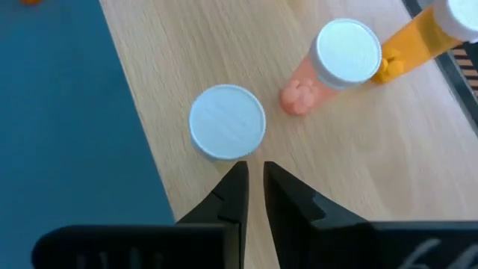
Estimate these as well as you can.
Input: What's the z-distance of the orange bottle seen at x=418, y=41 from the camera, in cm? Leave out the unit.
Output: 12.2
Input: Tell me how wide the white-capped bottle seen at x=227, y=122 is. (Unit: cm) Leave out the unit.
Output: 2.6
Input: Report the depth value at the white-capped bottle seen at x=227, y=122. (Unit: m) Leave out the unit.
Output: 0.082
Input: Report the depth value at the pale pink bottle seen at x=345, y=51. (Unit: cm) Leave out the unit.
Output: 9.1
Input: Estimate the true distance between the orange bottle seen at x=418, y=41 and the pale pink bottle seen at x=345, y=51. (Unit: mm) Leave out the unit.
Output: 62
